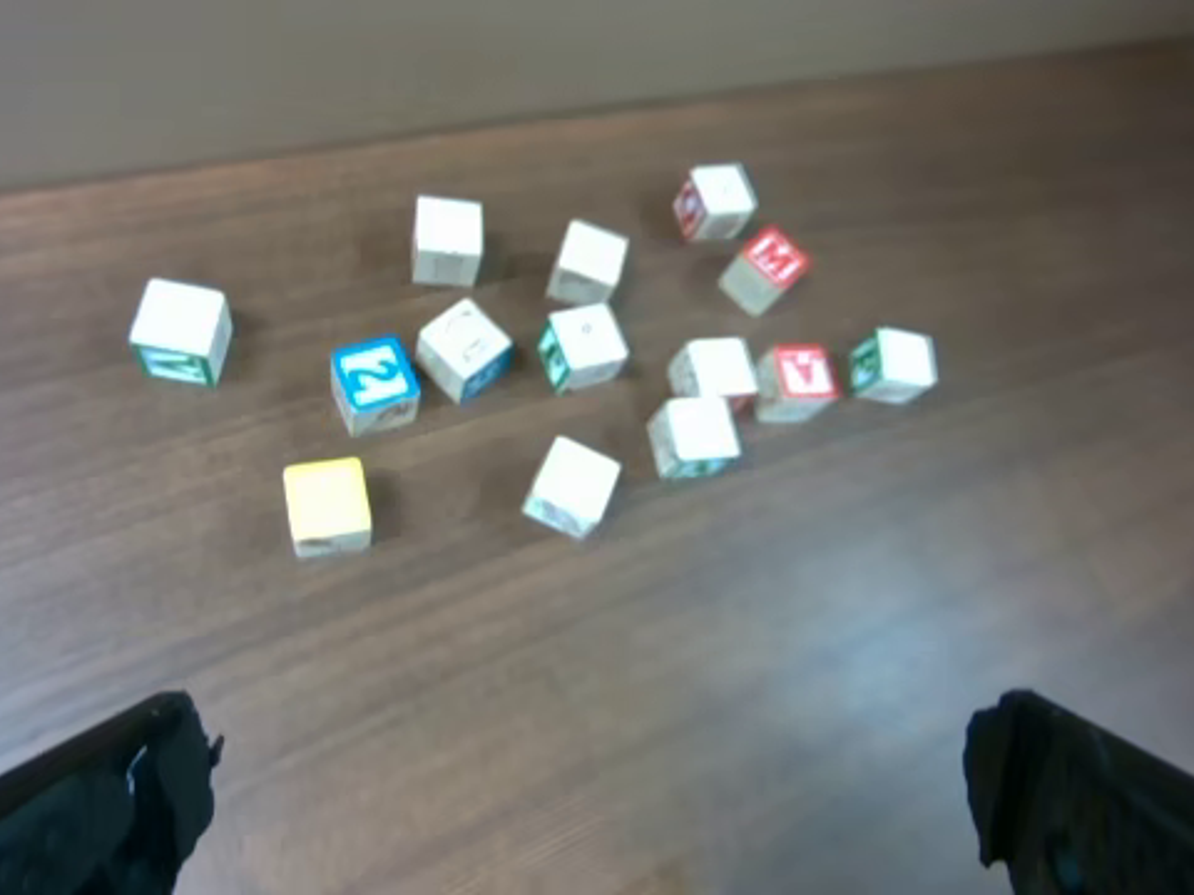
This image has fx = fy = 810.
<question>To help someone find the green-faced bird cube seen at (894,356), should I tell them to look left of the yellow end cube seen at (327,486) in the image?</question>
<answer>no</answer>
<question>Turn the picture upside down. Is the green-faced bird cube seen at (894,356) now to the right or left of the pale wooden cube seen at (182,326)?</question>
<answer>left</answer>
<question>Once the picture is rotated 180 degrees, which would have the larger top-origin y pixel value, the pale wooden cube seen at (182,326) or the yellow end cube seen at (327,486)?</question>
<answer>the pale wooden cube</answer>
